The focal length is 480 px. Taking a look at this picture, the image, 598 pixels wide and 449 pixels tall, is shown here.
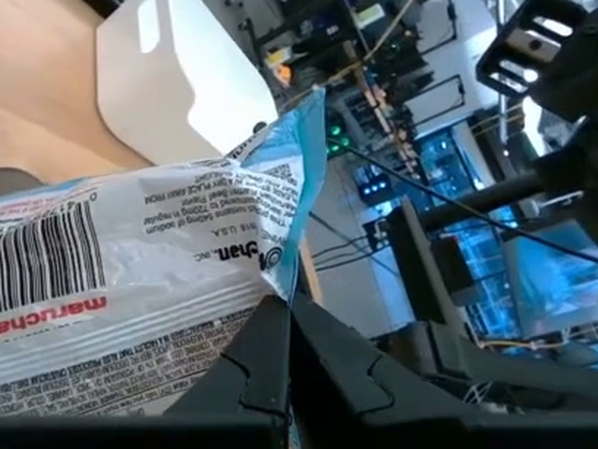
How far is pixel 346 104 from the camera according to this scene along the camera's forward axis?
521.2cm

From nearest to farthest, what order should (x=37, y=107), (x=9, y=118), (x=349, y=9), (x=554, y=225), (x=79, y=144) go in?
(x=9, y=118)
(x=37, y=107)
(x=79, y=144)
(x=554, y=225)
(x=349, y=9)

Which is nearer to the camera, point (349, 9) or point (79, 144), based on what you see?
point (79, 144)

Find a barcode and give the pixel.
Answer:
(43, 276)

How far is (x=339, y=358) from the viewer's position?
7.5 centimetres

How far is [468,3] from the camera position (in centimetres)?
490.2

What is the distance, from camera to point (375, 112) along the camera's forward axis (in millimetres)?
5217

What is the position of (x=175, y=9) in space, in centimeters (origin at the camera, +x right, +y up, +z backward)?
(-9.4, 16.3, -35.1)

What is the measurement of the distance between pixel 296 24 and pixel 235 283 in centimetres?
497.9

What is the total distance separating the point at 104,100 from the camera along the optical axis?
34.7 cm

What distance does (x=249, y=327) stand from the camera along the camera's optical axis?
86 mm

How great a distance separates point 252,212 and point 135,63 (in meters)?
0.285

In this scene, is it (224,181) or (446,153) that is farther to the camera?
(446,153)

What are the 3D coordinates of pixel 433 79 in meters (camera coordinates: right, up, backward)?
(1.364, 1.495, -5.136)

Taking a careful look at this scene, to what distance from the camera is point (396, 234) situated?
1.003 meters

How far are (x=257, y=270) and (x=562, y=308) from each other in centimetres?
138.3

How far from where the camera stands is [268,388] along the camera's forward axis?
0.065 m
